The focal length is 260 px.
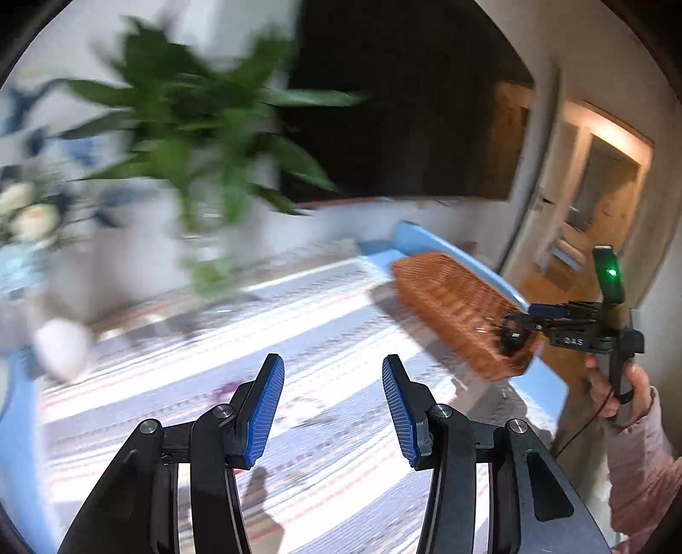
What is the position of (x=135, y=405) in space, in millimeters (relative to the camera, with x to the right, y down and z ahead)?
(-258, 148, 242)

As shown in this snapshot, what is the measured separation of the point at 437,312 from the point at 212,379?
1.095 feet

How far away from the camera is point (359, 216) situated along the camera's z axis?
58.9 centimetres

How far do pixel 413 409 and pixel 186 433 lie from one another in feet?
0.242

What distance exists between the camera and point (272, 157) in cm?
25.8

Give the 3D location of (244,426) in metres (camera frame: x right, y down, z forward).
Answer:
(-0.027, 0.040, 0.068)

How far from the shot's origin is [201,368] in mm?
313

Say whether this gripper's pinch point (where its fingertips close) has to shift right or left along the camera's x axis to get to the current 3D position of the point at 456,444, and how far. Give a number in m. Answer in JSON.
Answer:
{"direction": "right", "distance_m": 0.033}

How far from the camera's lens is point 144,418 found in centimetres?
23.4

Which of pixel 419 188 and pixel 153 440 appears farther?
pixel 419 188

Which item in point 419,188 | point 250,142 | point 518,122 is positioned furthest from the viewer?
point 518,122

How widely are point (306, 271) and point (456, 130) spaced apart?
1.478 ft

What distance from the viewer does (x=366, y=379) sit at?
344 mm

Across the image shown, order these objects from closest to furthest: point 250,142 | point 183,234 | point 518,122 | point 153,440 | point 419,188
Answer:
1. point 153,440
2. point 250,142
3. point 183,234
4. point 419,188
5. point 518,122

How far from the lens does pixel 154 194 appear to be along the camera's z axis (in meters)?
0.305

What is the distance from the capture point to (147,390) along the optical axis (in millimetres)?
265

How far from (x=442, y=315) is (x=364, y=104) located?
334 mm

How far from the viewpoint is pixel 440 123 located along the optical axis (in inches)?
16.27

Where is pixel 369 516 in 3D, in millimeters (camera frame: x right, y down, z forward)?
(35, 236, 198)

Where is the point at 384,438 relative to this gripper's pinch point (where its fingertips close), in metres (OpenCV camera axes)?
(0.059, 0.142, 0.146)

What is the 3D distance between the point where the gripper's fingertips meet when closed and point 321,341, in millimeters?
260

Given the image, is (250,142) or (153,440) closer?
(153,440)

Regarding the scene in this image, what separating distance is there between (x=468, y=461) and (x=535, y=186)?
6.090ft

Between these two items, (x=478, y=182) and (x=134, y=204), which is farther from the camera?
(x=478, y=182)

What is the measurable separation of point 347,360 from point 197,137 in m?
0.355

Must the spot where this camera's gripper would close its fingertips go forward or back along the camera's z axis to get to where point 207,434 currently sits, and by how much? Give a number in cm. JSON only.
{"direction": "back", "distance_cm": 6.9}

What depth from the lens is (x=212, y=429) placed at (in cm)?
6.4
